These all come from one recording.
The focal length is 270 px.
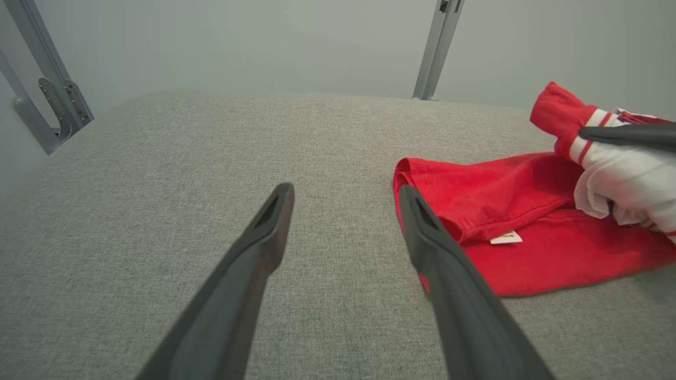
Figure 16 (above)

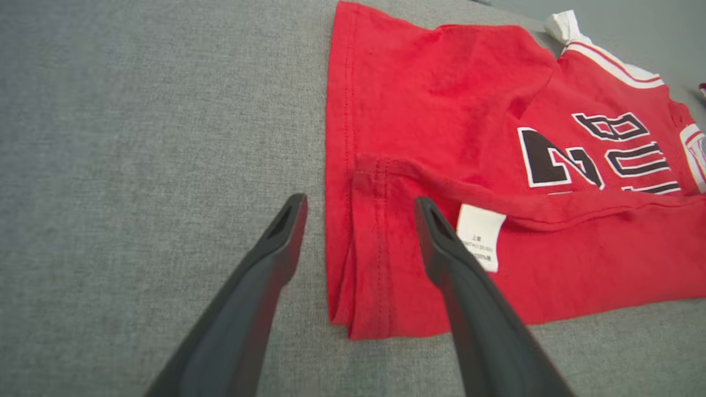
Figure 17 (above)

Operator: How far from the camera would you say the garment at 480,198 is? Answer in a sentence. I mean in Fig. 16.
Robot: Seen from the camera, the garment at 480,198 lies at a depth of 224 mm.
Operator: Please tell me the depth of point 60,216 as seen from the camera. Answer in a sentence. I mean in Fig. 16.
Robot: Point 60,216 appears at a camera distance of 215 mm.
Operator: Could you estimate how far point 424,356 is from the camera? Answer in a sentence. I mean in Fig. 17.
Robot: Point 424,356 appears at a camera distance of 128 mm.
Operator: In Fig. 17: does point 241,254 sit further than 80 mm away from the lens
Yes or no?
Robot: yes
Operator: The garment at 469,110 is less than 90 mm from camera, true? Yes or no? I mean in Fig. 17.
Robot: no
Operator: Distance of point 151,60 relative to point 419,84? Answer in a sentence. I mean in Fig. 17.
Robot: The distance from point 419,84 to point 151,60 is 173 mm.
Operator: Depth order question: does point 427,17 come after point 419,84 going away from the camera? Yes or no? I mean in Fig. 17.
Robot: yes
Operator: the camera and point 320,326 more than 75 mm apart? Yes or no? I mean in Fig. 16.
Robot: yes
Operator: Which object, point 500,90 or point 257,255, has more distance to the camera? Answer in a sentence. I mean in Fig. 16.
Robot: Depth comparison of point 500,90 and point 257,255: the farther is point 500,90.
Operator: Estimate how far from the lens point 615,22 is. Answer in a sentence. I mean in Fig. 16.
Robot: The depth of point 615,22 is 641 mm.
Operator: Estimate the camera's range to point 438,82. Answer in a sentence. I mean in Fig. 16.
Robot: The z-distance from the camera to point 438,82 is 738 mm.
